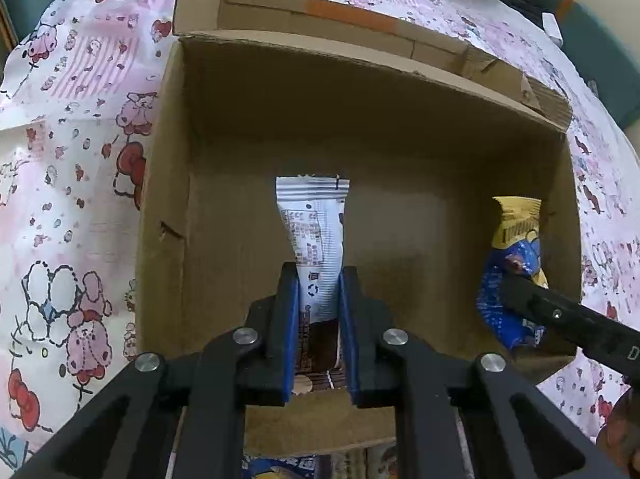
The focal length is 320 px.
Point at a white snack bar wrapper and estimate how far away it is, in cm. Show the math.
Location: (310, 204)
Endpoints: (312, 177), (312, 323)
Apparent size = 323 − 177 = 146 px
Actual size ≈ 5.5 cm
Depth = focal length × actual size ÷ apparent size = 320 × 5.5 ÷ 146 = 12.1 cm
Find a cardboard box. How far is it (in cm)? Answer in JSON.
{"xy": [478, 65], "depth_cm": 31.4}
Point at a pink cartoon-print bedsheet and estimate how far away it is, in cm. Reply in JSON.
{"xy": [85, 196], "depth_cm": 21.2}
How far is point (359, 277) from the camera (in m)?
0.229
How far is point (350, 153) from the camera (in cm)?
24.9
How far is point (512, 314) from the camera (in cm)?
14.8
